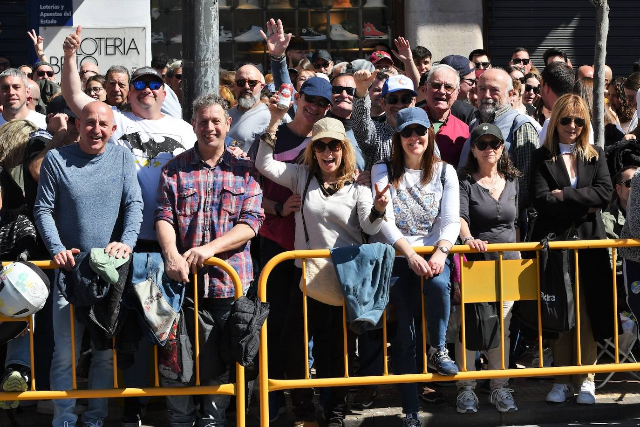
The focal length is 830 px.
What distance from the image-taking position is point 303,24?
42.0 ft

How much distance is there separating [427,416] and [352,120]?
2220 millimetres

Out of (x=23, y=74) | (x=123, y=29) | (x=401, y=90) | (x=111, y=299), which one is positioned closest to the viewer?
(x=111, y=299)

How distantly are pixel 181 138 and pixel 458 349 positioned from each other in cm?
252

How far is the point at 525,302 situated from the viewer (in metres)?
5.84

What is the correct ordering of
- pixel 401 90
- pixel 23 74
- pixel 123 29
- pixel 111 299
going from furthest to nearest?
pixel 123 29
pixel 23 74
pixel 401 90
pixel 111 299

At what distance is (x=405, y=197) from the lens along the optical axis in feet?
18.8

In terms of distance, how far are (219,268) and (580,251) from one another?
2.54 meters

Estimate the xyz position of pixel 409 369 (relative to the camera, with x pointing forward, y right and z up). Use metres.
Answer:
(5.59, 0.60, -1.05)

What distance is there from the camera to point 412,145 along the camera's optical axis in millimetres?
5719

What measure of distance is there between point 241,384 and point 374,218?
1388 mm

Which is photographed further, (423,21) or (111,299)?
(423,21)

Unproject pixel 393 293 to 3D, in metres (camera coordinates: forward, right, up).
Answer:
(5.62, 0.50, -0.54)

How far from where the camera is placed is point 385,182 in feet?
18.8

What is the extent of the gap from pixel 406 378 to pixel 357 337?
1.67 ft

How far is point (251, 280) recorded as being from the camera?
5.67 meters

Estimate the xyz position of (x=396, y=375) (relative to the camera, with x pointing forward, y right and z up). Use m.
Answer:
(5.52, 0.51, -1.07)

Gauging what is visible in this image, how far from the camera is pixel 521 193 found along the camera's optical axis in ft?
21.2

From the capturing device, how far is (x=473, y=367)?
19.4 feet

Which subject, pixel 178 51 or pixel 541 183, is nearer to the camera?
pixel 541 183

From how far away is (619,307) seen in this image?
645 cm

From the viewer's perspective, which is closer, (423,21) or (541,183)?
(541,183)

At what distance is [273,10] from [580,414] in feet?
28.1
